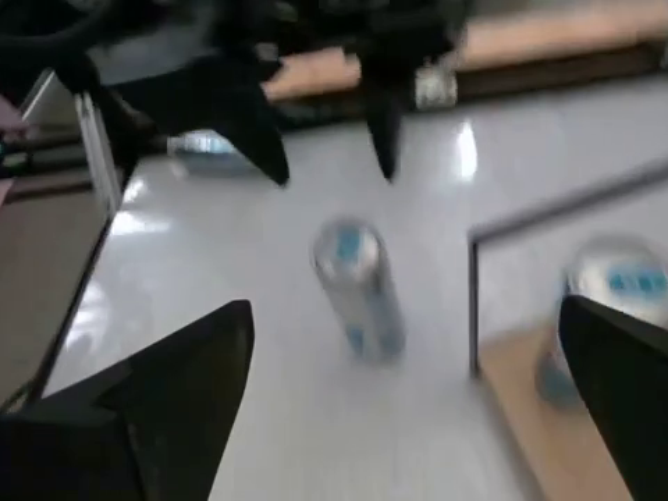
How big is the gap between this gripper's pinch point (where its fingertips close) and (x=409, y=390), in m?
0.286

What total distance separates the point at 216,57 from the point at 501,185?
1.271 feet

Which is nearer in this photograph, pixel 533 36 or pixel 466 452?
pixel 466 452

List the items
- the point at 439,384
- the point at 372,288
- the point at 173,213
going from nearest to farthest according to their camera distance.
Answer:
the point at 372,288 → the point at 439,384 → the point at 173,213

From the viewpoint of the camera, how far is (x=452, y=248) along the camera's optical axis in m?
0.444

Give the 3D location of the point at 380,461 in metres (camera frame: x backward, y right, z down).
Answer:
(-0.347, 0.037, 0.163)

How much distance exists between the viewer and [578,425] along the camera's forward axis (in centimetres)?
28.7

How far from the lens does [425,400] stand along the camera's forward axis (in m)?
0.365

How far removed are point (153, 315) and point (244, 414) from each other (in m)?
0.162

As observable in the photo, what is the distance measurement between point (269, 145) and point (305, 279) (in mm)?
231

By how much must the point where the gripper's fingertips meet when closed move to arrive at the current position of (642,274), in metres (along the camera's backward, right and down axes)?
(-0.092, 0.126, -0.007)

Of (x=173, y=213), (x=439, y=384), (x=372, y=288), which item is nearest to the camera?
(x=372, y=288)

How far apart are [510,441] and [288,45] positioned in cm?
31.0

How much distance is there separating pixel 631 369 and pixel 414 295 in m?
0.347

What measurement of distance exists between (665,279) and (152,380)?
0.723 feet

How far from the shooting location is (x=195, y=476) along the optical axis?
0.079 m

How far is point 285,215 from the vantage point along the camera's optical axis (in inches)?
20.74

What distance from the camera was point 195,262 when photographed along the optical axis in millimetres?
519

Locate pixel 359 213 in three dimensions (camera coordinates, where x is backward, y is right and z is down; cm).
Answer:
(-50.0, 2.9, -4.1)

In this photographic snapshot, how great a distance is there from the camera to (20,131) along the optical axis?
0.719 m

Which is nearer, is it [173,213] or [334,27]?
[334,27]

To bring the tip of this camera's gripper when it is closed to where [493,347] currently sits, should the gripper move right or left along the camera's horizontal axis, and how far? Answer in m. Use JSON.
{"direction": "right", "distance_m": 0.102}

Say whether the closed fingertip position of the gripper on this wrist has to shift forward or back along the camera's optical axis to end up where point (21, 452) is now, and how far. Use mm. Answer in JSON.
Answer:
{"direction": "back", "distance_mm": 63}

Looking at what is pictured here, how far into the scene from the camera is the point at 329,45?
206 millimetres

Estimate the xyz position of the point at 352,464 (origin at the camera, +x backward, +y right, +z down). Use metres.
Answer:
(-0.352, 0.015, 0.167)

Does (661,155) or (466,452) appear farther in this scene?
(661,155)

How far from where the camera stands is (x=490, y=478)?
1.051 ft
